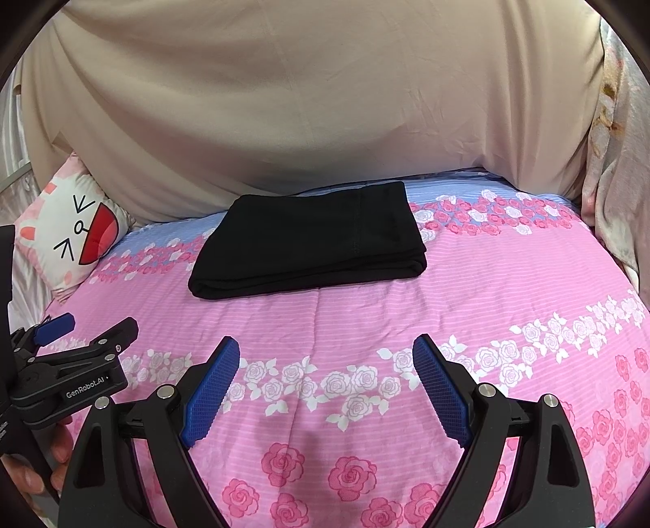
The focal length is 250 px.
the spot at x=269, y=182 vs the spot at x=385, y=443 nearer camera ... spot at x=385, y=443
the spot at x=243, y=241 depth beyond the spot at x=487, y=310 (mm) ... 99
farthest of the spot at x=263, y=221 and the spot at x=542, y=279 ... spot at x=263, y=221
the spot at x=325, y=61 depth from viewpoint (mm) ... 264
the spot at x=542, y=279 / the spot at x=487, y=310 distance (mm) ... 116
